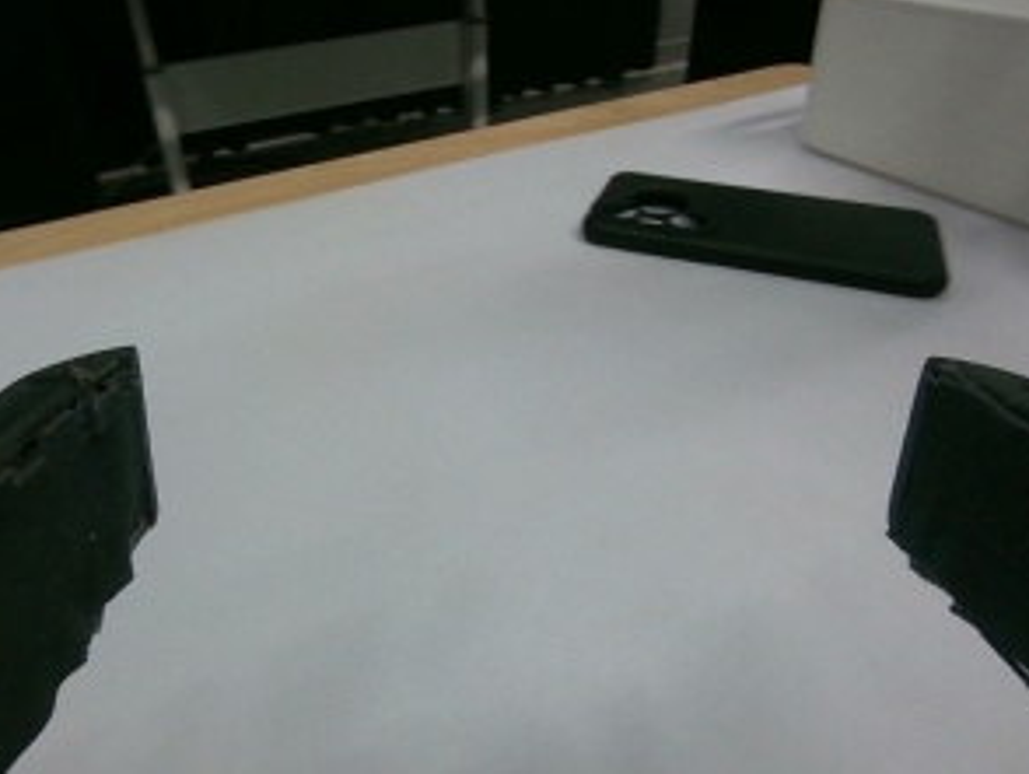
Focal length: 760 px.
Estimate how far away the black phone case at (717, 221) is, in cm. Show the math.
True span: about 15.9 cm
Opposite edges: (596, 202), (941, 258)
Apparent span = sqrt((941 - 596)^2 + (258 - 202)^2) = 350 px
Depth = focal length * true span / apparent span = 760 * 15.9 / 350 = 34.5 cm
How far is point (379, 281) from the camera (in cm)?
35.5
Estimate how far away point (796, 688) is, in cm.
18.7
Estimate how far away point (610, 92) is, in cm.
256.3
